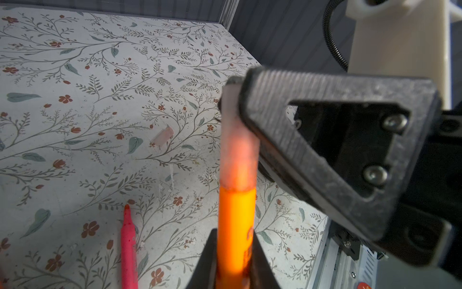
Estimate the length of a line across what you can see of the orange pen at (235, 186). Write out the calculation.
Actual size ≈ 1.3 cm
Opposite edges: (220, 186), (255, 187)
Apparent size = √((255 − 220)² + (187 − 186)²) = 35 px
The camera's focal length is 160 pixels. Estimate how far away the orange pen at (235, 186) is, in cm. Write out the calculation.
Depth = focal length × actual size ÷ apparent size = 160 × 1.3 ÷ 35 = 5.9 cm
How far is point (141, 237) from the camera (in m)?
0.21
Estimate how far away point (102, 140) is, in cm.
25.0
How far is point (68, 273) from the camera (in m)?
0.17
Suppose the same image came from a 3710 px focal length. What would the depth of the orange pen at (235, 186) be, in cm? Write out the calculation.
Depth = focal length × actual size ÷ apparent size = 3710 × 1.3 ÷ 35 = 137.8 cm
